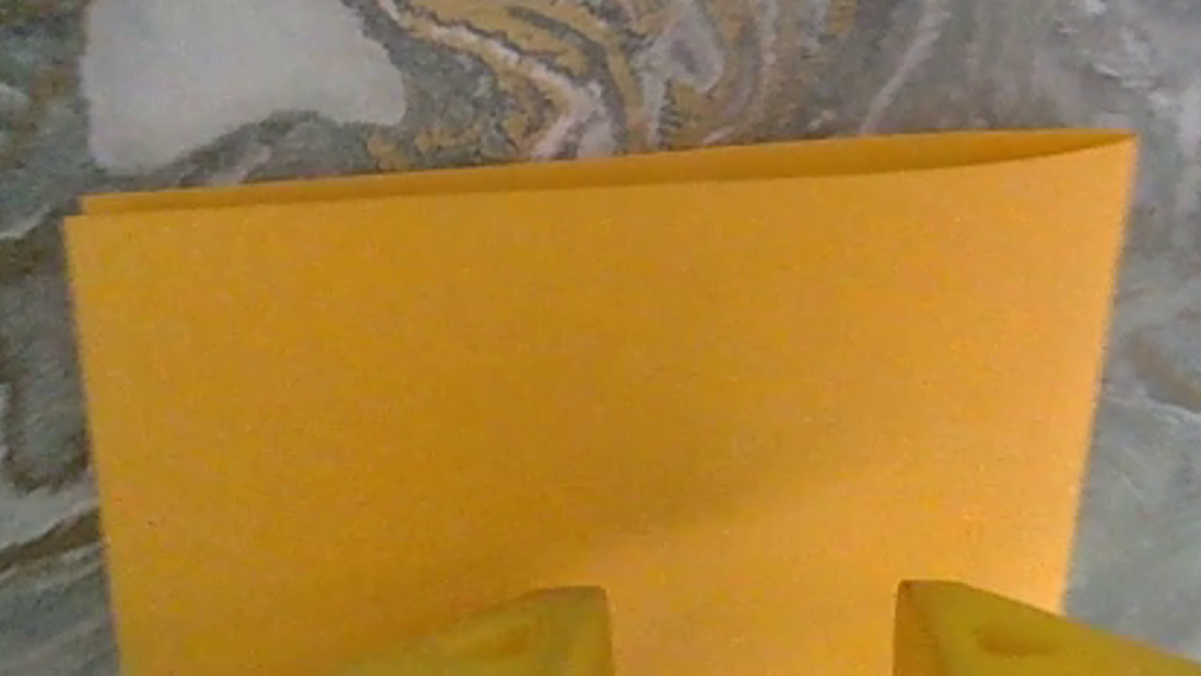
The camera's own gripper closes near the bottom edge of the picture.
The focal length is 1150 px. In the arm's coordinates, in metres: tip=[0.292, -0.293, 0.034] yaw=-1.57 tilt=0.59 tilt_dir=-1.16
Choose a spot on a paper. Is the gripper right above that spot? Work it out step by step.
Paper: at (601, 362)
Going straight down, the gripper lands at: (651, 556)
Gap right in the image: about -0.005 m
Gap up in the image: about 0.021 m
Image right, in the arm's axes = (cos(yaw), sin(yaw)) = (cos(-1.57), sin(-1.57)) = (0.001, -1.000)
Image up, in the arm's axes = (-sin(yaw), cos(yaw)) = (1.000, 0.001)
Move = gap right * image right + gap up * image up = -0.005 * (0.001, -1.000) + 0.021 * (1.000, 0.001) = (0.021, 0.005) m
Goal = tip + move = (0.292, -0.293) + (0.021, 0.005) = (0.313, -0.288) m
Distance to move = sqrt(0.021^2 + 0.005^2) = 0.022 m
Lined up (within 0.02 m)? 0.022 >= 0.02, so no
